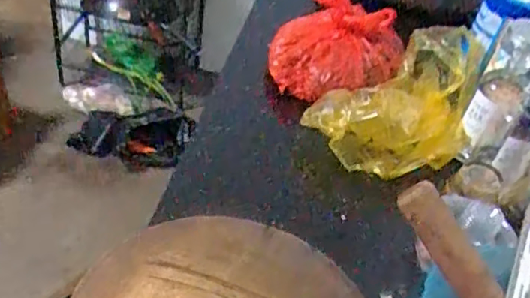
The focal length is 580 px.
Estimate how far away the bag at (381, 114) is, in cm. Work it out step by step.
Edge pixels: (333, 155), (482, 47)
Physical size ≈ 31.2 cm
Size in the image = √((482 − 333)² + (155 − 47)²) = 184 px
Depth = focal length × physical size ÷ size in the image = 580 × 31.2 ÷ 184 = 98.3 cm
